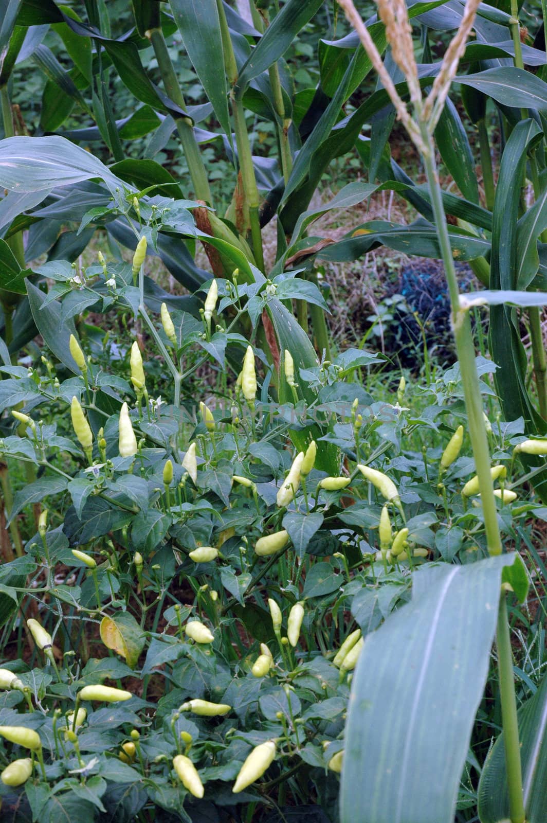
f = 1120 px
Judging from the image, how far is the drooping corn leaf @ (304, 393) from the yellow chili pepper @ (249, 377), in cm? about 10.6 cm
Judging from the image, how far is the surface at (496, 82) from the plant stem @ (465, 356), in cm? about 62.7 cm
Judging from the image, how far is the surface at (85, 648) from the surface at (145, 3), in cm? about 77.0 cm
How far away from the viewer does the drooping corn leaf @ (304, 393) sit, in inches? about 42.3 in
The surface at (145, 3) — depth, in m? about 1.343 m
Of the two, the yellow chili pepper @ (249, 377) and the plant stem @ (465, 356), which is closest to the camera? the plant stem
